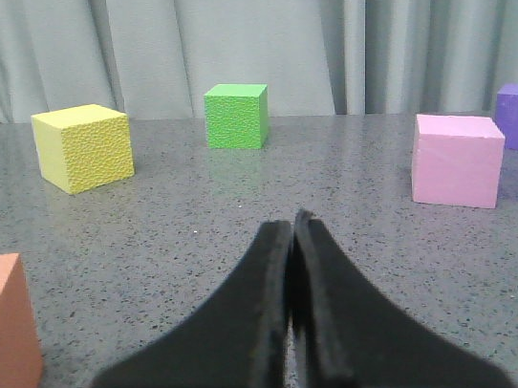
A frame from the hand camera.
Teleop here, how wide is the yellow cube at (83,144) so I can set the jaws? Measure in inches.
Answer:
3.2 in
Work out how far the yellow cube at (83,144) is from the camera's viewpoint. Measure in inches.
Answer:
15.8 in
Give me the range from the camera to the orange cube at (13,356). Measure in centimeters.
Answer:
18.2 cm
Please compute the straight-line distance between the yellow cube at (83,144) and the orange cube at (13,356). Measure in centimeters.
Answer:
24.4 cm
